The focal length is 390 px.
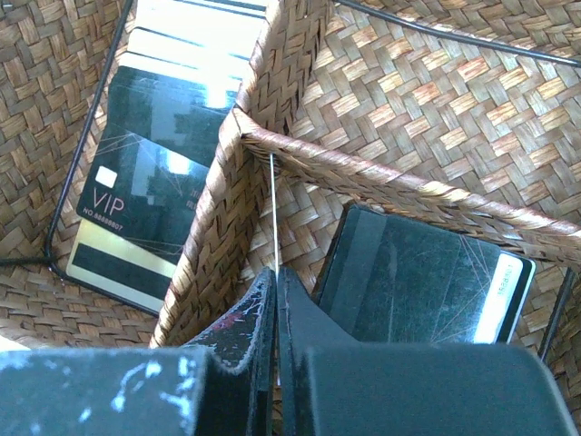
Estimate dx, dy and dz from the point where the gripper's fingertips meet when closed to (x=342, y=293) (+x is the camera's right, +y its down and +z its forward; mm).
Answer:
(29, 15, 40)

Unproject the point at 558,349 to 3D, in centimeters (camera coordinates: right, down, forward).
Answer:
(12.2, 5.9, 17.5)

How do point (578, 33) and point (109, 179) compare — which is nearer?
point (578, 33)

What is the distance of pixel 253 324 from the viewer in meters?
0.090

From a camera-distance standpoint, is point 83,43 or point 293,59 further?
point 83,43

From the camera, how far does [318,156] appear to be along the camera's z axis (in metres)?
0.127

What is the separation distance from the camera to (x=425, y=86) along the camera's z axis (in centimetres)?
19.7

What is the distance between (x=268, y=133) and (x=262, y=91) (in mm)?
28

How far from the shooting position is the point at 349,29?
0.204 m

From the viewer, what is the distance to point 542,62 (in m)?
0.189

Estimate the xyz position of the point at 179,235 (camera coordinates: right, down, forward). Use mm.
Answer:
(-58, 9, 205)

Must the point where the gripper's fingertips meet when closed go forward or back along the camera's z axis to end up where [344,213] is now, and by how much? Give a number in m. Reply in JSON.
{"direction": "forward", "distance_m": 0.045}

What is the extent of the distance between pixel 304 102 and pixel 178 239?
0.097 m

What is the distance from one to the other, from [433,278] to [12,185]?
20.0 centimetres

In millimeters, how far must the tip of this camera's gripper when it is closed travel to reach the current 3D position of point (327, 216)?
59

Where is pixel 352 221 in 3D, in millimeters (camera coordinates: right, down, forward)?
(30, 2, 190)

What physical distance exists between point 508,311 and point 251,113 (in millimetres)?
144

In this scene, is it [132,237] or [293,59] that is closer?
[293,59]

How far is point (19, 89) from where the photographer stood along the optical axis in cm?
16.9

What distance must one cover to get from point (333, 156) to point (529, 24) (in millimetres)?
124

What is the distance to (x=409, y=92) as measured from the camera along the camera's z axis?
0.197m

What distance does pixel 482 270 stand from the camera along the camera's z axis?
0.587 feet

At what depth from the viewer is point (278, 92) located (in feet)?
0.544

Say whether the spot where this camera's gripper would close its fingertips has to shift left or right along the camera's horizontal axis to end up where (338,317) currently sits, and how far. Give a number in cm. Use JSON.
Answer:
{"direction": "right", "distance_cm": 2.7}

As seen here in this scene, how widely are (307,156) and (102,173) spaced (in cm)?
13.0
